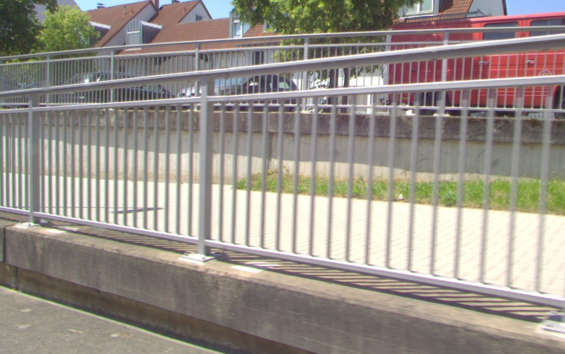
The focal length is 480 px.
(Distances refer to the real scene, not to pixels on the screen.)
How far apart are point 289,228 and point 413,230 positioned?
49.0 inches

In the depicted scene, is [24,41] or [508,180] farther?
[24,41]

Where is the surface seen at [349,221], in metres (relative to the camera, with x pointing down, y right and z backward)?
(0.47, 0.75, -5.20)

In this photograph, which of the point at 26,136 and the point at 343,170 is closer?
the point at 26,136

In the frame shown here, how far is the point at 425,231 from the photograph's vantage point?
4.63 m

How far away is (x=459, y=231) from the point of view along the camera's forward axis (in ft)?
14.9

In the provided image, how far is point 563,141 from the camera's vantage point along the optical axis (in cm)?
630

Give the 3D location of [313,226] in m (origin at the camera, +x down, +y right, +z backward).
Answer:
(0.50, 0.34, -5.00)

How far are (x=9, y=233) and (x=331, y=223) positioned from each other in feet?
10.4

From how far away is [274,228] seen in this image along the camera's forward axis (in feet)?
15.8

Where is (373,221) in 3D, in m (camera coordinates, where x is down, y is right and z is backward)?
(0.47, 1.02, -5.23)

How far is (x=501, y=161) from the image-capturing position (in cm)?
676

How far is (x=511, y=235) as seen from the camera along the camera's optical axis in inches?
170

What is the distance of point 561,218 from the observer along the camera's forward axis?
5027 mm

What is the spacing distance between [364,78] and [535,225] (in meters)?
25.4

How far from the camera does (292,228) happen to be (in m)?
4.85

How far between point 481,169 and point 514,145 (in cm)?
59

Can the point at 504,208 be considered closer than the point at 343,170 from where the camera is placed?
Yes

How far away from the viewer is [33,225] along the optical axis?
4942mm

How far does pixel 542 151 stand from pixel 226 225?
4613mm

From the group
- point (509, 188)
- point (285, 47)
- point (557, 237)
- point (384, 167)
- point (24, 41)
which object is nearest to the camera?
point (557, 237)

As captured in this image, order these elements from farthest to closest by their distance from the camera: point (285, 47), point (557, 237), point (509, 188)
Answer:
1. point (285, 47)
2. point (509, 188)
3. point (557, 237)

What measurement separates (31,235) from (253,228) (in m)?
2.01
